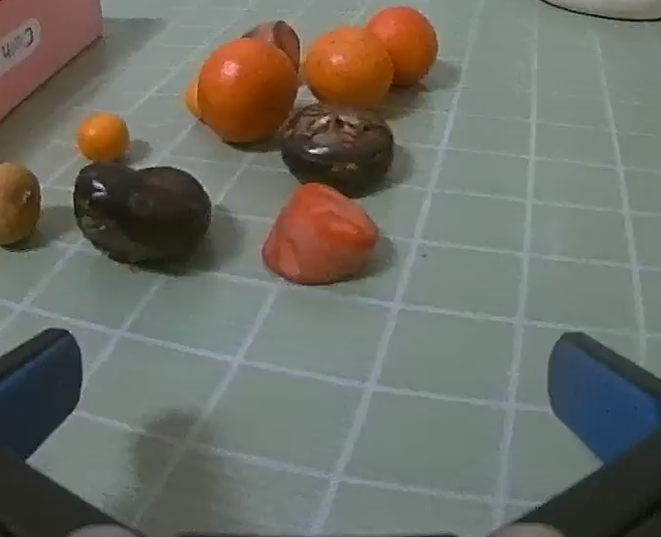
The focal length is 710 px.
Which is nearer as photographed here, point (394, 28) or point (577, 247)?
point (577, 247)

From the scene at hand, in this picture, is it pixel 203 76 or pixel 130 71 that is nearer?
pixel 203 76

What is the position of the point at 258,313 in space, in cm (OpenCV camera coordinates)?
(-2.1, 1.3, 21.2)

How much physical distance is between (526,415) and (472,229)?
8.4cm

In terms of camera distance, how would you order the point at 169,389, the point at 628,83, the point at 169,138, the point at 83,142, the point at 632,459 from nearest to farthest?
the point at 632,459 → the point at 169,389 → the point at 83,142 → the point at 169,138 → the point at 628,83

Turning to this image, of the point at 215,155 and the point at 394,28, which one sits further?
the point at 394,28

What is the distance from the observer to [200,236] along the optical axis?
22.4cm

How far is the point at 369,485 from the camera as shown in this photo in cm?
16.2

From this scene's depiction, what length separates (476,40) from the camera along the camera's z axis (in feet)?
1.28

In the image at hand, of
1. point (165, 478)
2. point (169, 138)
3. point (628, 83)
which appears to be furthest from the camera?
point (628, 83)

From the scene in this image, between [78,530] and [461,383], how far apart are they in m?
0.14

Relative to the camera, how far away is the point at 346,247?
0.21m

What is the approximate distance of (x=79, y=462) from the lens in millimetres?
165

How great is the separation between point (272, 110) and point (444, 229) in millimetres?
86

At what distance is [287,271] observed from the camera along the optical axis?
0.727ft

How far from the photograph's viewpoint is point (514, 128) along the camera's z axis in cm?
30.2

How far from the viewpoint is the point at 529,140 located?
0.29m

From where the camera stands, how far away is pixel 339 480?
0.535 feet

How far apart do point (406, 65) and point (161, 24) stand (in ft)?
0.60

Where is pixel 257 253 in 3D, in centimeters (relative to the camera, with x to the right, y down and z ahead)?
(-2.4, -0.5, 23.6)

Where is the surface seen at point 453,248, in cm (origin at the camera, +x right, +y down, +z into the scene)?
(4.0, -0.6, 23.5)

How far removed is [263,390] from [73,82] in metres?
0.24

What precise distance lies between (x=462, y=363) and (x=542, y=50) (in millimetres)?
248
